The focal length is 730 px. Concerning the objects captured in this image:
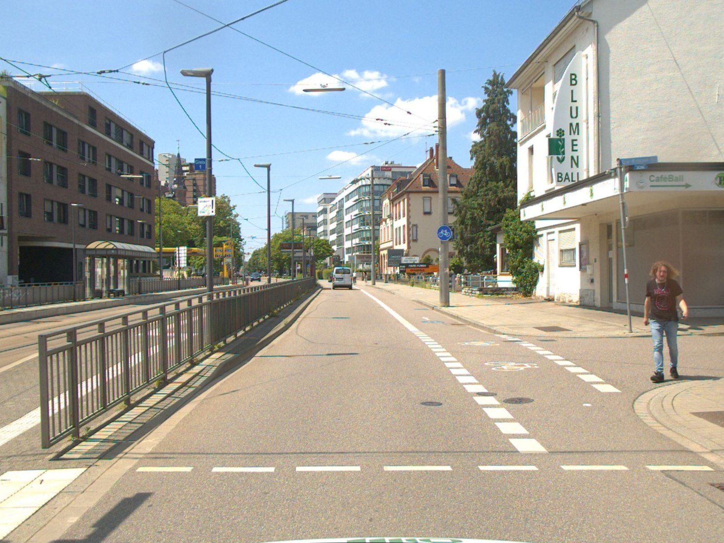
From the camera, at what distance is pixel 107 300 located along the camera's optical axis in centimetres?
3765

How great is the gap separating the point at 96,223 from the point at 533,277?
4965 centimetres

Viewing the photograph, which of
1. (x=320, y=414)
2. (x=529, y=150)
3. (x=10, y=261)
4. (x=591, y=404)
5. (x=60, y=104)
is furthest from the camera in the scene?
(x=60, y=104)

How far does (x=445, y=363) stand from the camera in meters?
11.5

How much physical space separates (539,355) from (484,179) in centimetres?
4444

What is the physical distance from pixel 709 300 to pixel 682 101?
338 inches

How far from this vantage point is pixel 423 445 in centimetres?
643

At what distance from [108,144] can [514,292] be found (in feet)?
169

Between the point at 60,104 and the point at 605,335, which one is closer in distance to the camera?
the point at 605,335

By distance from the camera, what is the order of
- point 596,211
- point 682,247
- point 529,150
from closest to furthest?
point 682,247 < point 596,211 < point 529,150

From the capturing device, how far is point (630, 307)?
22310 mm

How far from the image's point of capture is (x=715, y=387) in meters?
9.09

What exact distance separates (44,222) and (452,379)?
54.0 meters

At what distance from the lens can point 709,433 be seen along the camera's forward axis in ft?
22.5

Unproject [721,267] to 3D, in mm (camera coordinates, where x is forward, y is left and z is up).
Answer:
(19016, -9366, 109)

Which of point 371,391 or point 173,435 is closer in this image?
point 173,435

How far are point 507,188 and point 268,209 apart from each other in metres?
34.2

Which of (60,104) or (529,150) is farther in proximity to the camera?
(60,104)

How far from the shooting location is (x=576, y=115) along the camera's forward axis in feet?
84.2

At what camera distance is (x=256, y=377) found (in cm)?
1031

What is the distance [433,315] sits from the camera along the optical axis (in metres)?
26.0

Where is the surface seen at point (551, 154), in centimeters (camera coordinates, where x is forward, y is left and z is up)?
(2566, -666, 394)

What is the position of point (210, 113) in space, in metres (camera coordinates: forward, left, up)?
(12.81, 2.66, 2.63)
